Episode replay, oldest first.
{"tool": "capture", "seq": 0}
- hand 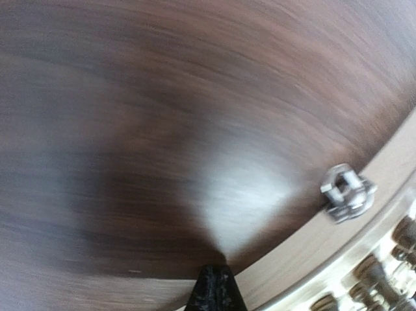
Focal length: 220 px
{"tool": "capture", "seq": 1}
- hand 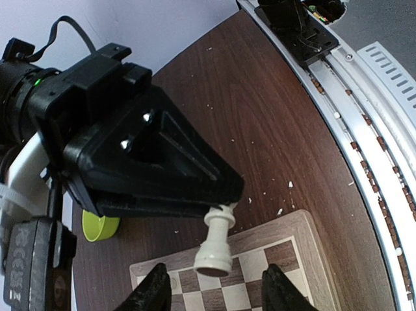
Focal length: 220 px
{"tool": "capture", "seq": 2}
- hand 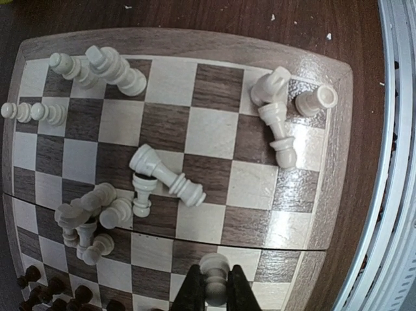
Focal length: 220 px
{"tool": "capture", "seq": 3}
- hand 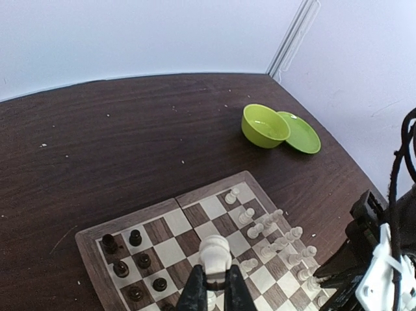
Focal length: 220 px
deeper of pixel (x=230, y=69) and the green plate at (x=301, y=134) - pixel (x=230, y=69)
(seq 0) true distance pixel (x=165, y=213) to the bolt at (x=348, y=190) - 8 cm
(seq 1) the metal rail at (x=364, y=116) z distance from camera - 21 cm
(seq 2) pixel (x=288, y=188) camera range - 14 cm
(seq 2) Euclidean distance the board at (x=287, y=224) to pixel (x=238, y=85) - 10 cm
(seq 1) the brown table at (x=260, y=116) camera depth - 29 cm
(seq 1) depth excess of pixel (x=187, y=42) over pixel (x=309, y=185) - 28 cm
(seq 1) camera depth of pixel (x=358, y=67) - 22 cm
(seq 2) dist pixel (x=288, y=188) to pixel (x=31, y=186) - 20 cm
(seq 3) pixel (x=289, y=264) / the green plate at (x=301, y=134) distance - 38 cm
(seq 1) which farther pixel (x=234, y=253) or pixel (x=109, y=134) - pixel (x=234, y=253)
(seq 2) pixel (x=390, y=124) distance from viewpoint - 16 cm
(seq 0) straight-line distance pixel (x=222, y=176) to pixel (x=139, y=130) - 3 cm
